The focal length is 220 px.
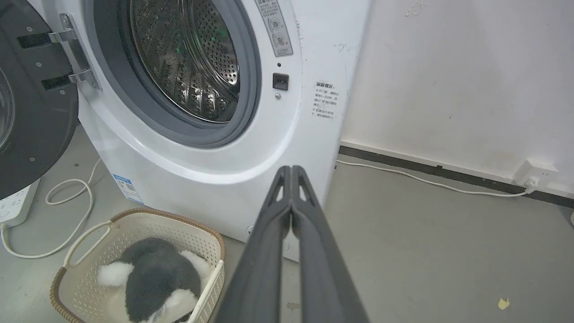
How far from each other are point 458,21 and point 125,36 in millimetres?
818

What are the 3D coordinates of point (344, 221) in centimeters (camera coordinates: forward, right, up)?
(70.3, 19.0, -19.9)

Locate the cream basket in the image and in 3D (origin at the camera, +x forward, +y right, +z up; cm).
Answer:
[179, 229], at (52.7, -25.2, -16.8)

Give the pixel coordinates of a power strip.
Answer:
[14, 206]

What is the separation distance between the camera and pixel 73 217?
26.64 inches

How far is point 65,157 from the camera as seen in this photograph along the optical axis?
2.917ft

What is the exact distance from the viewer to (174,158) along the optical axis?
0.50 m

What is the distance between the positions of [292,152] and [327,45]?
16.2 cm

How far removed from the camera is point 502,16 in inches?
21.35

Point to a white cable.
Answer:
(91, 203)

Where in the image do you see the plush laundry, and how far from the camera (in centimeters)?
(152,278), 42.1 centimeters

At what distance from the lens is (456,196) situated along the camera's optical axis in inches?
30.87

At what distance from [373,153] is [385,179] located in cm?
11.8

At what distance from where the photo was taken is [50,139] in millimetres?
424

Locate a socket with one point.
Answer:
[535, 173]

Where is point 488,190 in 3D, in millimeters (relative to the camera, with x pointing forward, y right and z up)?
(797, 763, -118)

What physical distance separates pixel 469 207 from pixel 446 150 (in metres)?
0.21

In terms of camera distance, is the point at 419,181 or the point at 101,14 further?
the point at 419,181

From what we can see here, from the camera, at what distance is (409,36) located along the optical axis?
644mm

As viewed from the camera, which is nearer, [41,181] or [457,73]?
[457,73]

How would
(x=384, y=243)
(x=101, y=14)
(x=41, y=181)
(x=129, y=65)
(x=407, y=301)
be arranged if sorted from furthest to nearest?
(x=41, y=181), (x=384, y=243), (x=407, y=301), (x=129, y=65), (x=101, y=14)

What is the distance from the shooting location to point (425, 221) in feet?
2.31

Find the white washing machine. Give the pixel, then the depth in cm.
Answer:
(215,179), 47.7 cm
